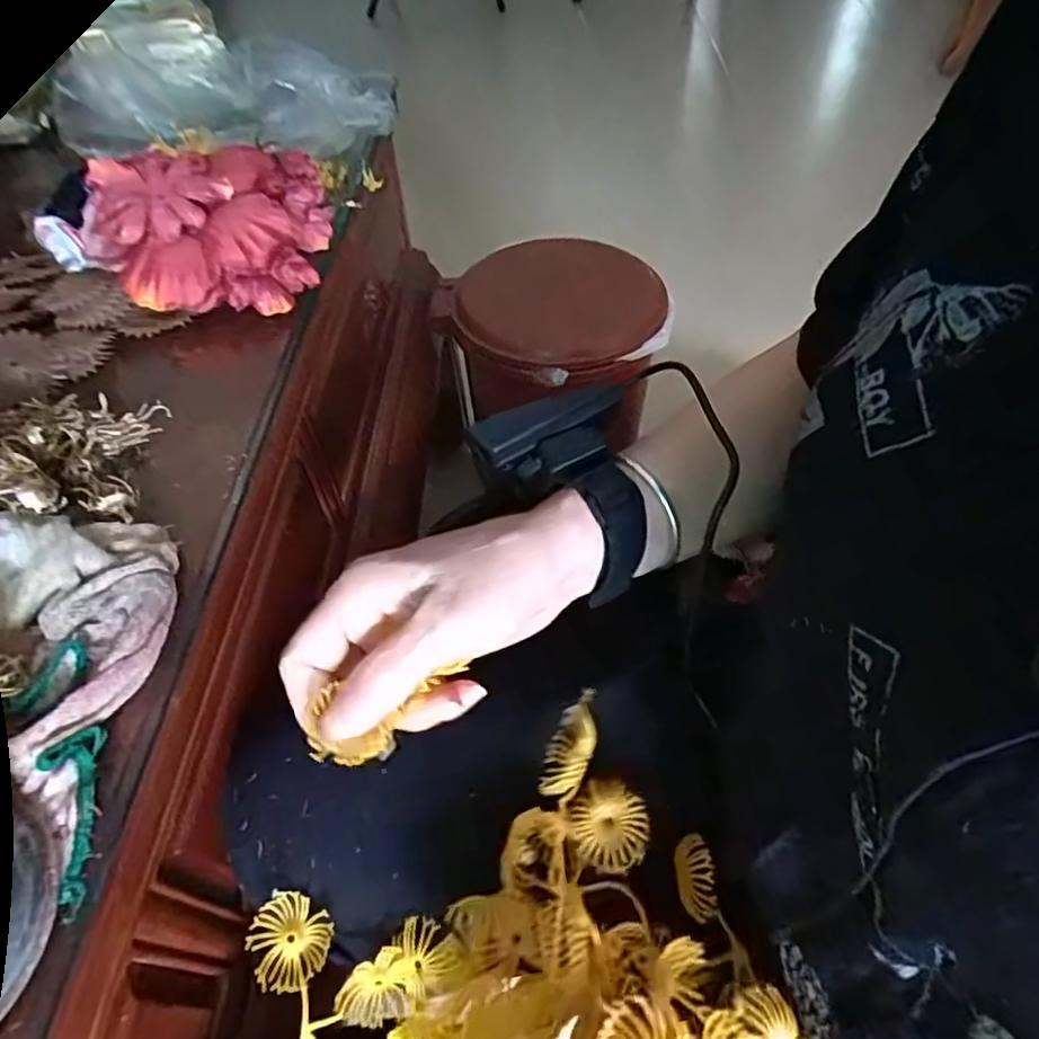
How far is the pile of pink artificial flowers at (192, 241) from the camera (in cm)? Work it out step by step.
Opposite edges: (80, 230), (333, 230)
Actual span ~ 16.9 cm
Span in the image = 333 - 80 = 253 px
Focal length ~ 660 px
Depth = focal length * actual span / span in the image = 660 * 16.9 / 253 = 44.1 cm
